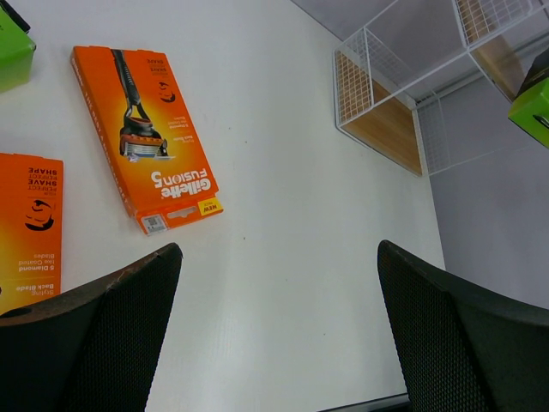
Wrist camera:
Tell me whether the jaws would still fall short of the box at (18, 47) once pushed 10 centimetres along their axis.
yes
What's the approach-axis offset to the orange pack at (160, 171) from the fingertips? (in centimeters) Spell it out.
seventeen centimetres
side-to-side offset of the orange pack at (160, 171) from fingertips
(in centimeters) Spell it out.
left: twelve centimetres
